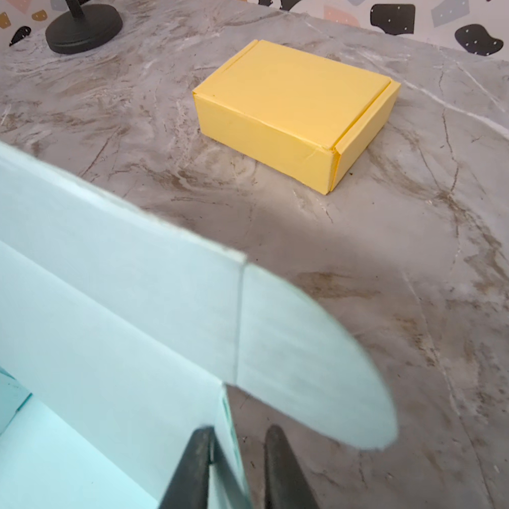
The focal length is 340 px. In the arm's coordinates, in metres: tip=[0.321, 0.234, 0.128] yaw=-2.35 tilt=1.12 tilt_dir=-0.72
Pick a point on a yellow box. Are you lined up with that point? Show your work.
Yellow box: at (297, 109)
Spot straight below the gripper: (233, 445)
Error right in the image ≈ 0.046 m
Error up in the image ≈ 0.242 m
Image right, in the arm's axes = (cos(yaw), sin(yaw)) = (cos(-2.35), sin(-2.35)) = (-0.703, -0.711)
Image up, in the arm's axes = (-sin(yaw), cos(yaw)) = (0.711, -0.703)
Move = error right * image right + error up * image up = 0.046 * (-0.703, -0.711) + 0.242 * (0.711, -0.703) = (0.140, -0.203) m
Target = tip + move = (0.321, 0.234) + (0.140, -0.203) = (0.461, 0.031) m
Length of the move = sqrt(0.140^2 + (-0.203)^2) = 0.247 m
Lined up (within 0.02 m)? 0.247 >= 0.02, so no
